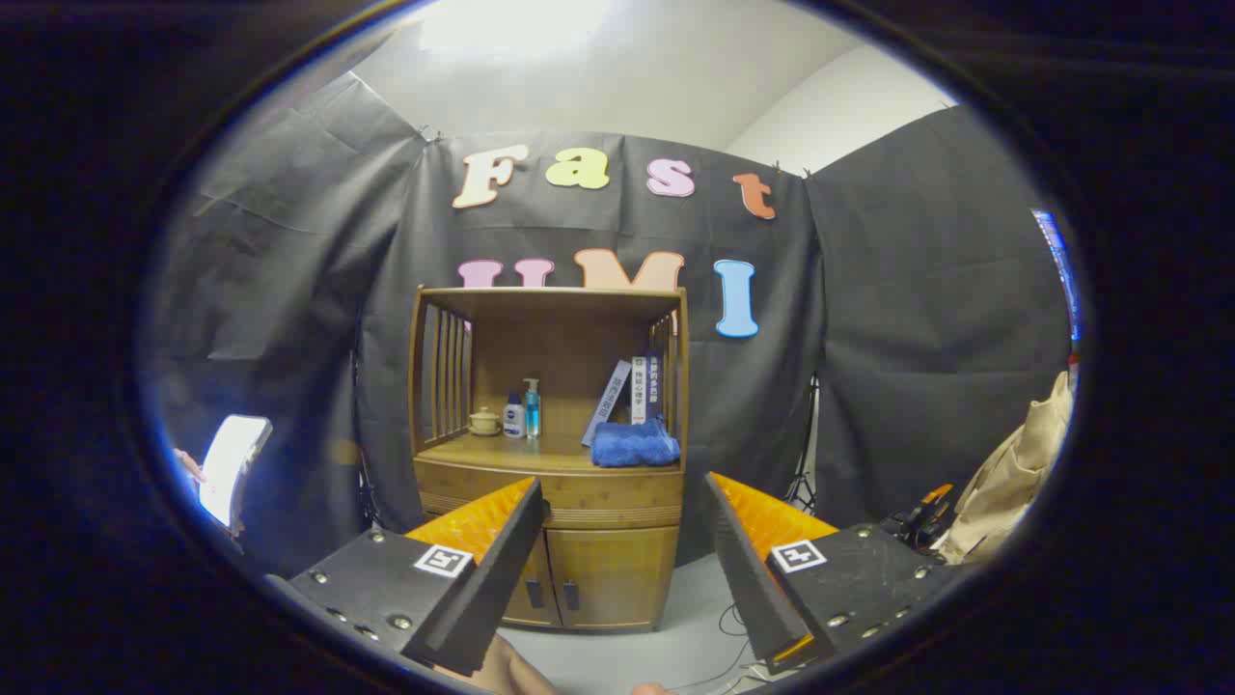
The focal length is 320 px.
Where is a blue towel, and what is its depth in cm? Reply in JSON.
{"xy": [628, 445], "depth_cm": 58.6}
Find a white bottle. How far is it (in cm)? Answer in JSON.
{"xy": [512, 416], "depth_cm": 81.9}
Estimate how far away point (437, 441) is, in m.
0.627
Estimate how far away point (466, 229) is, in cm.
91.5
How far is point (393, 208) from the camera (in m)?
0.803
